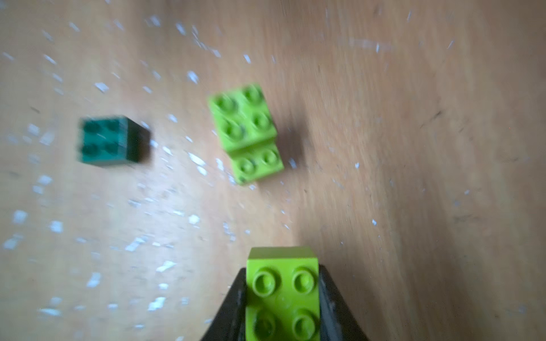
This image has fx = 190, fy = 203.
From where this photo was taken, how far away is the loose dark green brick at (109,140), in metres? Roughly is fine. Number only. 0.14
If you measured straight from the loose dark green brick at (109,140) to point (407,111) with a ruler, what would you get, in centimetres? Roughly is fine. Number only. 26
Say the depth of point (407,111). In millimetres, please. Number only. 182
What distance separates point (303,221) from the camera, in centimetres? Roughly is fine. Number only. 16
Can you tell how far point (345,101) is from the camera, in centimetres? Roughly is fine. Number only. 18
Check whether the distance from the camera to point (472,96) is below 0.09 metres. nope
